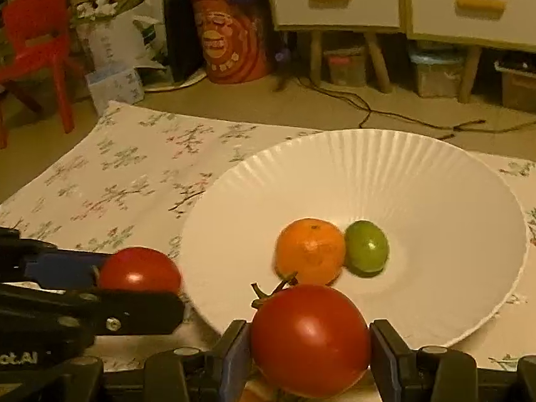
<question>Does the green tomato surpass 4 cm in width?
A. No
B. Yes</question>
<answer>A. No</answer>
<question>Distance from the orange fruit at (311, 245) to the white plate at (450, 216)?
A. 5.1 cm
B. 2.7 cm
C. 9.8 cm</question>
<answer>C. 9.8 cm</answer>
